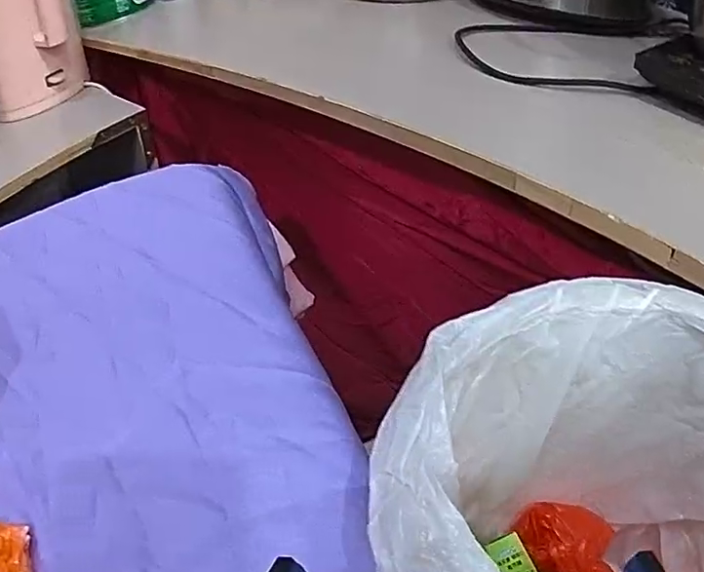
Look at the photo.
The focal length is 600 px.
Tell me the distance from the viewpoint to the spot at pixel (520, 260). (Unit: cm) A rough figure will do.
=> 48
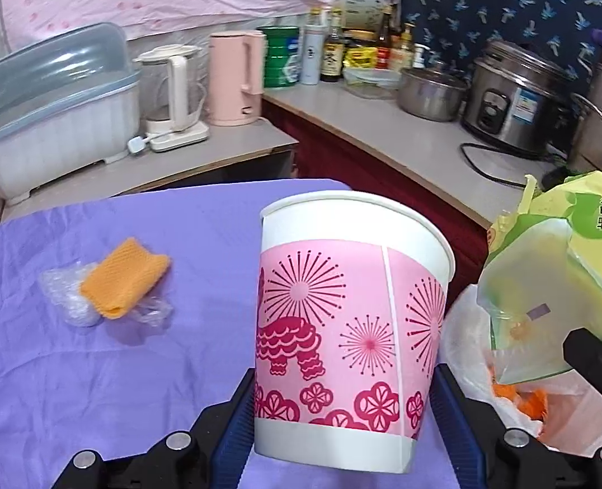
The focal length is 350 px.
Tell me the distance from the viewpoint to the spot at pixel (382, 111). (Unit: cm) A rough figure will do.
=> 81
